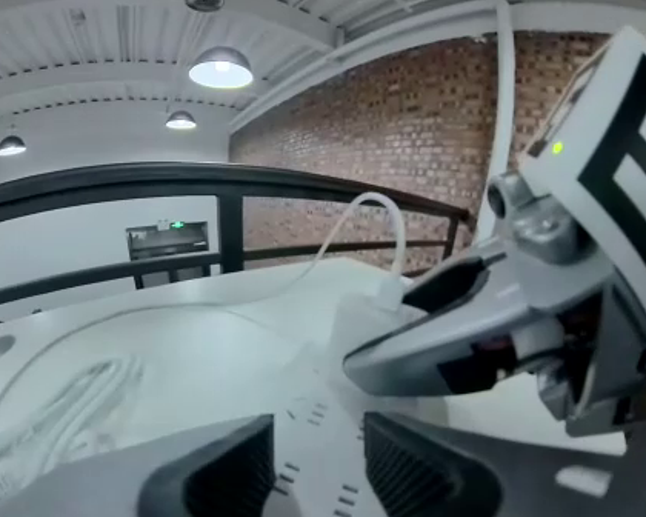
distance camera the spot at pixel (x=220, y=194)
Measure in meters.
0.540 meters

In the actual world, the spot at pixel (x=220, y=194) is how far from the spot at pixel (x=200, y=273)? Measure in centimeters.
485.9 centimeters

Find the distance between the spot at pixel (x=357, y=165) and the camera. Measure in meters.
2.227 meters

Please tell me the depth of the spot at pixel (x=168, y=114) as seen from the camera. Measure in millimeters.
3739 millimeters

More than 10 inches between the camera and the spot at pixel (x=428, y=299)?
No

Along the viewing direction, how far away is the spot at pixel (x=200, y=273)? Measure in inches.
185.8 inches

